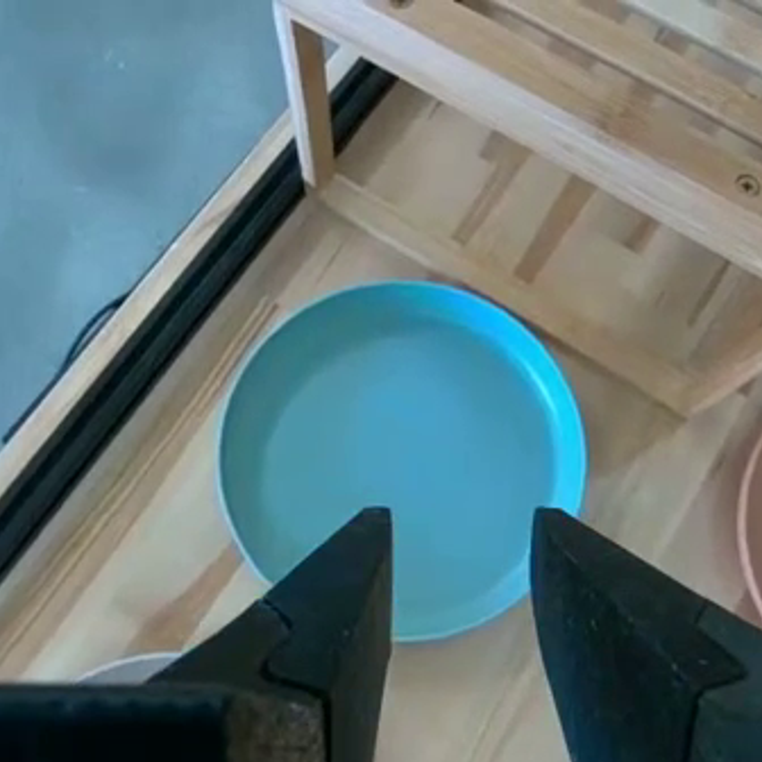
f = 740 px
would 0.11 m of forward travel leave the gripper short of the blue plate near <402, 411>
Yes.
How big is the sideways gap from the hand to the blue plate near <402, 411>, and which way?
About 12 mm to the left, I think.
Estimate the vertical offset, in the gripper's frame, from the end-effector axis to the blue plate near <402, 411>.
Go 79 mm down.
